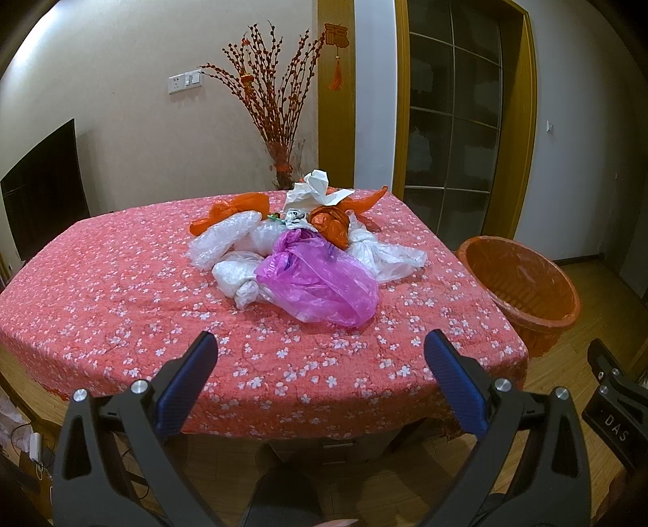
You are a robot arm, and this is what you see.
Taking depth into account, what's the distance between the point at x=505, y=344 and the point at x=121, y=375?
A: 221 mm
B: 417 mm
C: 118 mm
B
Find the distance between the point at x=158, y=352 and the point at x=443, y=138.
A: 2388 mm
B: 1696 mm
B
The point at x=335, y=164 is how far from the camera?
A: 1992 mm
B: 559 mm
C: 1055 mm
C
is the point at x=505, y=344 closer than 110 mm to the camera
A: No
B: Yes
A
